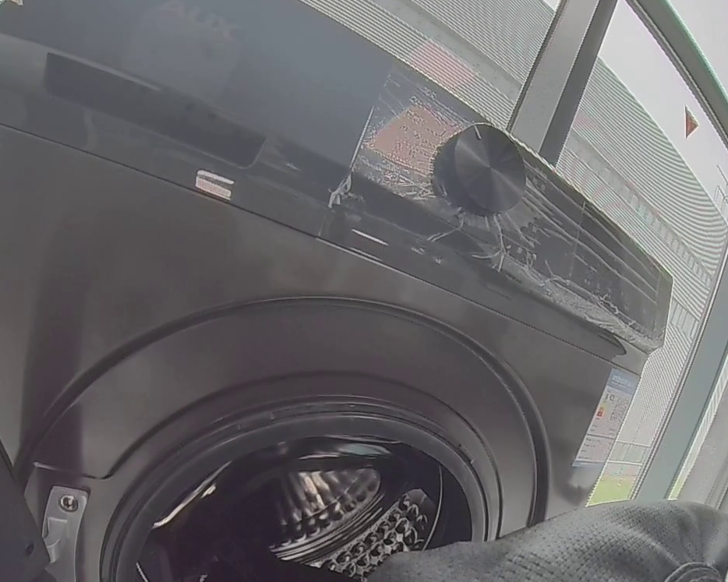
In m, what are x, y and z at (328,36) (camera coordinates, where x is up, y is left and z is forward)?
(0.145, 0.026, 0.221)

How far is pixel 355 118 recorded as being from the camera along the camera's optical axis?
226 mm

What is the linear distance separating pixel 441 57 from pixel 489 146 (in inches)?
33.11

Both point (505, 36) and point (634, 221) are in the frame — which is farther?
point (634, 221)

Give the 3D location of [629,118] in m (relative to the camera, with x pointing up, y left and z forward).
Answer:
(0.618, -0.845, 1.134)

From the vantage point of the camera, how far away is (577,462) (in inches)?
13.74

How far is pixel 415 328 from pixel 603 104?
1.229m

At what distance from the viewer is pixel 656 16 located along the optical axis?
1.061 metres

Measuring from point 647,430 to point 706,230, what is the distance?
0.993 meters

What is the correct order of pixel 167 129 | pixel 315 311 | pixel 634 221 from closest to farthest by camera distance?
pixel 167 129 < pixel 315 311 < pixel 634 221

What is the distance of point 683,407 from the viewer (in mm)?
1453

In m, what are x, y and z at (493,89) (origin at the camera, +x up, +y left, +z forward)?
(0.547, -0.318, 1.003)

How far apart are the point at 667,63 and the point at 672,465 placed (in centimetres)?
179.2

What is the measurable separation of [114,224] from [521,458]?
1.133ft

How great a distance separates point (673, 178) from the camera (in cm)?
127.1

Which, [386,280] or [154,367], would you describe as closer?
[154,367]

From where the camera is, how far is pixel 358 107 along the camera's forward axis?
8.94 inches

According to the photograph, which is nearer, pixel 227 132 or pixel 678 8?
pixel 227 132

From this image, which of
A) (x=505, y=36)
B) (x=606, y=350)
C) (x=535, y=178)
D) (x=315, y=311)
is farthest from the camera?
(x=505, y=36)

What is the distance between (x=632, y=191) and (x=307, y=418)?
4.585ft

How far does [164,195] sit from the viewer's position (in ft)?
0.670

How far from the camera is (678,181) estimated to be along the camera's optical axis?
128.9 cm

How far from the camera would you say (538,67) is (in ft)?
3.272
